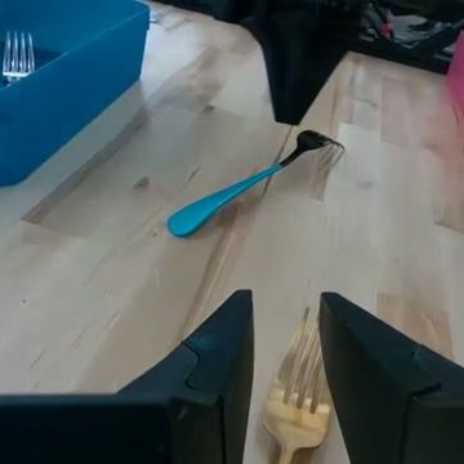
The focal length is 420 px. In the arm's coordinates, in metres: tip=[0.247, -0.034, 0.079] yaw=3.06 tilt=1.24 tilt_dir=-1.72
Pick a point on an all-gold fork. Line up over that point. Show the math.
All-gold fork: at (299, 386)
Where the gripper would land: (230, 459)
Offset right in the image ≈ 0.031 m
Offset up in the image ≈ 0.035 m
Image right, in the arm's axes = (cos(yaw), sin(yaw)) = (cos(3.06), sin(3.06)) = (-0.997, 0.082)
Image up, in the arm's axes = (-sin(yaw), cos(yaw)) = (-0.082, -0.997)
Move = offset right × image right + offset up × image up = 0.031 × (-0.997, 0.082) + 0.035 × (-0.082, -0.997) = (-0.034, -0.032) m
New position = tip + move = (0.247, -0.034) + (-0.034, -0.032) = (0.213, -0.066) m
Distance to move = √((-0.034)² + (-0.032)²) = 0.047 m
Lined up before moving (within 0.02 m)? 0.047 ≥ 0.02, so no
